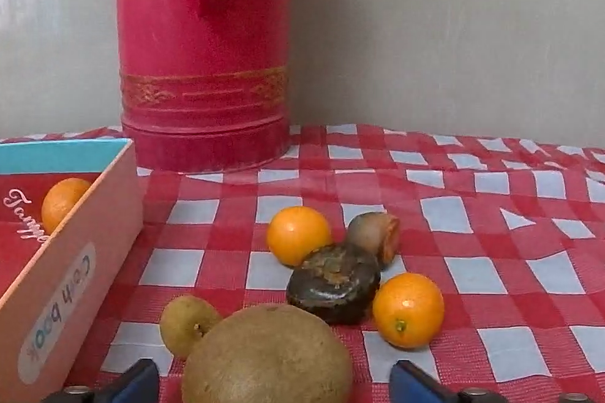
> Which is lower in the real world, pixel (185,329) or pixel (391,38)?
pixel (185,329)
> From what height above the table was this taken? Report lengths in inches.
5.6 in
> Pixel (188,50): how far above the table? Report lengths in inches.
3.8 in
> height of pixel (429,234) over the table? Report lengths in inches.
0.0 in
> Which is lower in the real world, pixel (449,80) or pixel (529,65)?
pixel (449,80)
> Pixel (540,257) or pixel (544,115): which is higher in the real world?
pixel (544,115)
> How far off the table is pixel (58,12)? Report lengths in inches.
5.3 in
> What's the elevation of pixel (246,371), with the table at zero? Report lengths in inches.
1.5 in
